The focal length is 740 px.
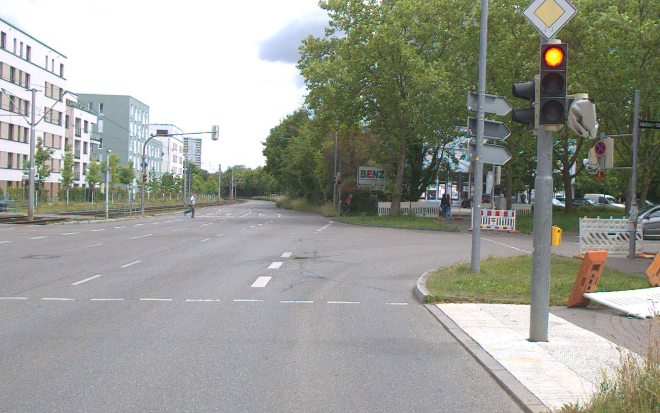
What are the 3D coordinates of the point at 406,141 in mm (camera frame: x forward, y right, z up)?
(55043, 5755, 4671)

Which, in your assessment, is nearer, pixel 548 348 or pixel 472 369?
pixel 472 369

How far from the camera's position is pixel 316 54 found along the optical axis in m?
43.7

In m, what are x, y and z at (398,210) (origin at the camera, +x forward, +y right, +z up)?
(46.46, 4.34, -0.22)

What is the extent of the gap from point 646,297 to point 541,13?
5.07 meters

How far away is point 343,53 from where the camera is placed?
45.9 m

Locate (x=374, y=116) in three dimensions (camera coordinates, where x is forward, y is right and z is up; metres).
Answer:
(50.90, 3.11, 5.95)

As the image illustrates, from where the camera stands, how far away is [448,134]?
4667cm

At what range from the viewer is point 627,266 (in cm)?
1732

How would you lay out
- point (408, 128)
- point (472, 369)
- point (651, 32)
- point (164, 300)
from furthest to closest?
point (408, 128), point (651, 32), point (164, 300), point (472, 369)

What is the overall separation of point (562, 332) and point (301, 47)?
125 feet

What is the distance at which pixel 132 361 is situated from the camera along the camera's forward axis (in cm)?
695

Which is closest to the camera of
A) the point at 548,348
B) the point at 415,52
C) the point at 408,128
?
the point at 548,348

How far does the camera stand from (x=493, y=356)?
710cm

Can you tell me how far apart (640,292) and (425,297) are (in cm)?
323

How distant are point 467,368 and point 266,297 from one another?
16.9 feet

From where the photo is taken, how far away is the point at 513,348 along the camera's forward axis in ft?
24.5

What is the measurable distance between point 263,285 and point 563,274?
593 centimetres

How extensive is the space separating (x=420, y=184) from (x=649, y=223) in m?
22.6

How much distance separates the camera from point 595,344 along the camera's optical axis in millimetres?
7746

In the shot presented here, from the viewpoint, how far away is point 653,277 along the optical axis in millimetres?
11537

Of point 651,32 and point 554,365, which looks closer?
point 554,365

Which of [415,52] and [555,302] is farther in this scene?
[415,52]
